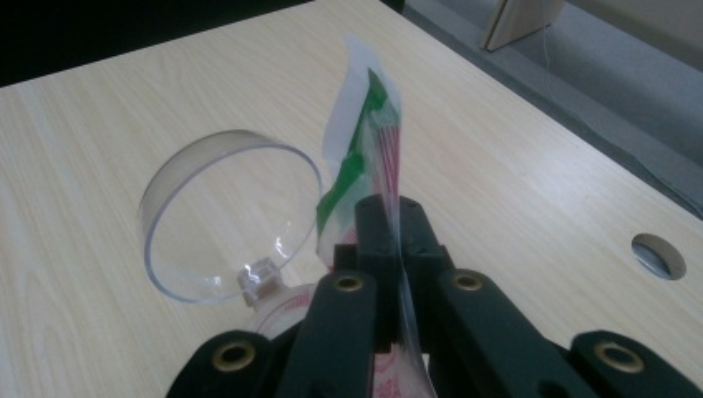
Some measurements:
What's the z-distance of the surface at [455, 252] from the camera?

About 31.5 cm.

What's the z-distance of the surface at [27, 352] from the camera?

About 23.9 cm.

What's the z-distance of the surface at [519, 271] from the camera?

About 31.2 cm.

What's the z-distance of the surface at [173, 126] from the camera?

About 36.2 cm.

